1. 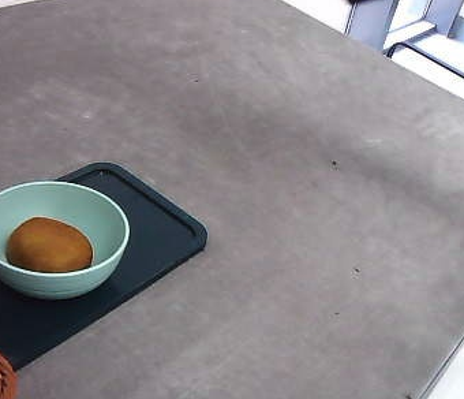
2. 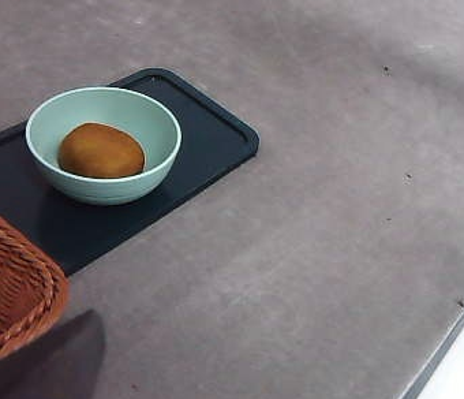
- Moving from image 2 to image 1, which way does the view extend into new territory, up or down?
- Up
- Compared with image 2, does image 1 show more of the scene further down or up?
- Up
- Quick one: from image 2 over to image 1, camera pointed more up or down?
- Up
